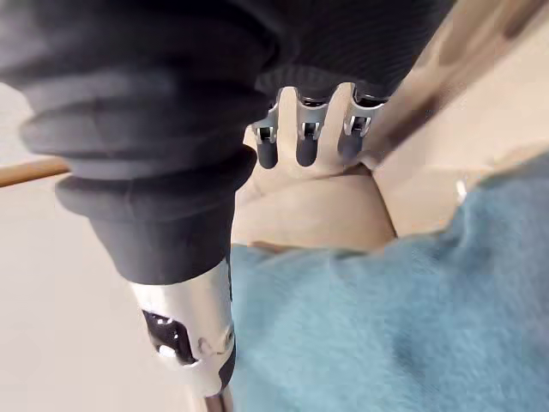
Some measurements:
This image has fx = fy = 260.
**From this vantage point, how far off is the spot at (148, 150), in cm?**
approximately 4.9 cm

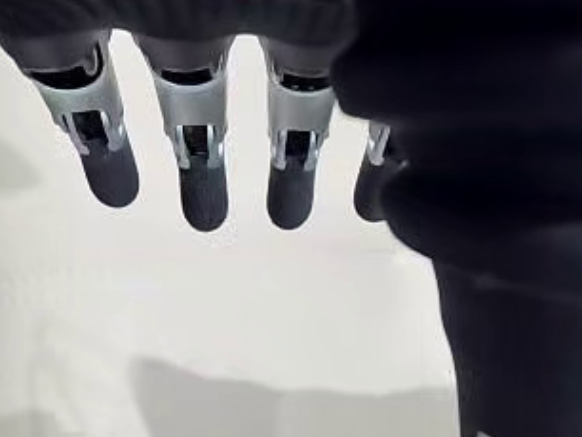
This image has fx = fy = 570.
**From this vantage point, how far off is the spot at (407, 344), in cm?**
approximately 38.7 cm

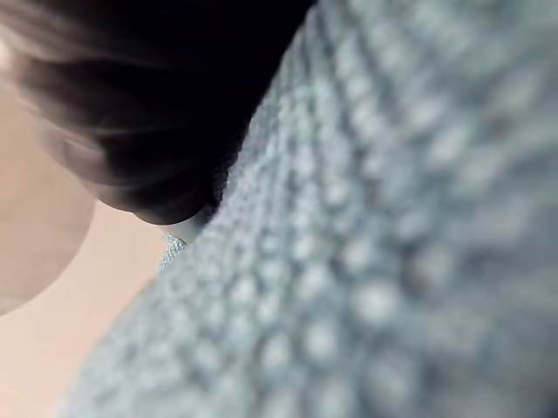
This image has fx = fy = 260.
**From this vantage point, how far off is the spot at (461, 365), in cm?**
approximately 2.5 cm

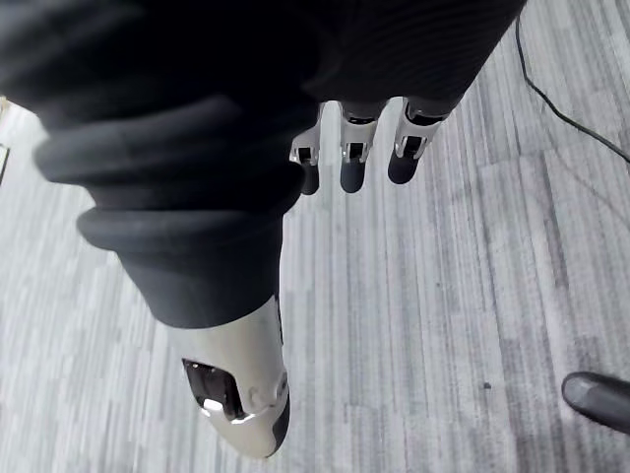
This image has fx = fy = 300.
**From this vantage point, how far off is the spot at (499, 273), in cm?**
approximately 51.0 cm

